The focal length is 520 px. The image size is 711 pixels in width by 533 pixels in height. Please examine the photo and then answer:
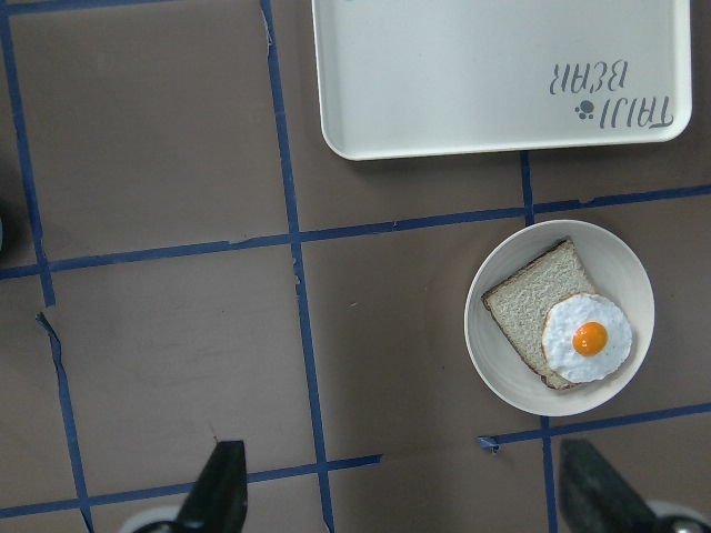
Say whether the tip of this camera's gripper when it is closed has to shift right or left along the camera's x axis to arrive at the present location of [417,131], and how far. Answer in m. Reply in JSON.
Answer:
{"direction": "right", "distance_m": 0.046}

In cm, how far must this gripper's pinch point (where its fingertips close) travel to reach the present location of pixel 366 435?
39.3

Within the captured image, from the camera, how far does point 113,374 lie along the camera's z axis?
50.9cm

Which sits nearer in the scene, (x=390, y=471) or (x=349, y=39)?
(x=349, y=39)

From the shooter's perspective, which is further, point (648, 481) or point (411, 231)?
point (648, 481)

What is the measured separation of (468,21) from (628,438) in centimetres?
47.2

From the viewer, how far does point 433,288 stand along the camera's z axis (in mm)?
529

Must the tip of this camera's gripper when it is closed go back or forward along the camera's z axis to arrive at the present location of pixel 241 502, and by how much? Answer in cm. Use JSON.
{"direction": "back", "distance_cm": 1.9}

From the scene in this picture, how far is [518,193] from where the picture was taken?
1.735ft

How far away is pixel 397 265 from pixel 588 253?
0.198 m

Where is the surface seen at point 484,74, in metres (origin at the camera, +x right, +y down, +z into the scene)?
(0.126, -0.194, 0.514)

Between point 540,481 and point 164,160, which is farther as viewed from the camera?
point 540,481

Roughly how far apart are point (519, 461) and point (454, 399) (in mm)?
101

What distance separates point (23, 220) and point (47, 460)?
238mm

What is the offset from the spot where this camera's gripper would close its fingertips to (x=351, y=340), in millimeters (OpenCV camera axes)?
(-20, 16, 366)

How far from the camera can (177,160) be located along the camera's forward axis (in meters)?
0.498

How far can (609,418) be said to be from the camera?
0.559m

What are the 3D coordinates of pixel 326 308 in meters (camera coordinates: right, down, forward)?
(-0.033, 0.040, 0.521)

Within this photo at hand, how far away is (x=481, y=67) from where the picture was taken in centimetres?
51.3

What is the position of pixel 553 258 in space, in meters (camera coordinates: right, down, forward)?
(0.196, -0.011, 0.519)

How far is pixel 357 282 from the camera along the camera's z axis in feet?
1.712

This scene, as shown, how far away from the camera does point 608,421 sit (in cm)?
55.9

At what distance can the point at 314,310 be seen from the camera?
52.1cm

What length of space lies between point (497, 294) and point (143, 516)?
42.3cm

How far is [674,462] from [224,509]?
0.609m
